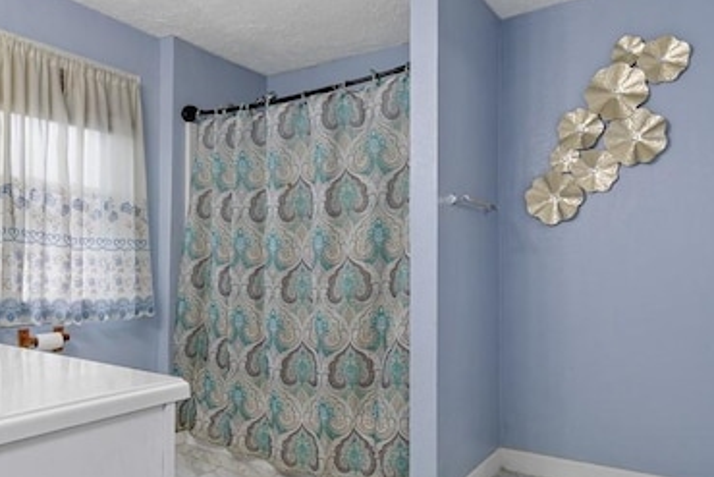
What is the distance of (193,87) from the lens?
2950 millimetres

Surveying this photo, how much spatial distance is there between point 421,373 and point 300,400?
2.26ft

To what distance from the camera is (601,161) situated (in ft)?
7.95

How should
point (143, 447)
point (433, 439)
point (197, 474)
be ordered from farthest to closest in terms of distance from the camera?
1. point (197, 474)
2. point (433, 439)
3. point (143, 447)

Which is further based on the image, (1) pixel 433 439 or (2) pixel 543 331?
(2) pixel 543 331

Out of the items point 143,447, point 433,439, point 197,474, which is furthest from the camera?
point 197,474

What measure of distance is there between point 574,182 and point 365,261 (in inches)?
39.5

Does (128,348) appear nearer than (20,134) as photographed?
No

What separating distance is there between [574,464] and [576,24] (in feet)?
6.50

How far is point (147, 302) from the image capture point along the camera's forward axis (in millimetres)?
2653

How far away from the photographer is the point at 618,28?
2444 millimetres

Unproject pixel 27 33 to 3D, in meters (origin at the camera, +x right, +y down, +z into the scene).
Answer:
(-1.43, -0.88, 2.23)

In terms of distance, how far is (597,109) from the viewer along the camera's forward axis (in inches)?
95.4

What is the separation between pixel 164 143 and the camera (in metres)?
2.80

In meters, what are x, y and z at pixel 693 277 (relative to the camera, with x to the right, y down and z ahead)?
(1.36, 0.17, 2.26)

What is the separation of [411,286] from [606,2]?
1553 millimetres

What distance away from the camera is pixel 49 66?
2.27 meters

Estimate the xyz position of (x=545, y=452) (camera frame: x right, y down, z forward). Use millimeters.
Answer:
(863, 1000, 2465)

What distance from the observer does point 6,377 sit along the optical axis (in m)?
0.87

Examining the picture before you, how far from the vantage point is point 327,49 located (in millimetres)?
3102

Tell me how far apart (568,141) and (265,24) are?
1.59m

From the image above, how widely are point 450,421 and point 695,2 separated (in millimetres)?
1960

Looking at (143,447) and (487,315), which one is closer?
(143,447)
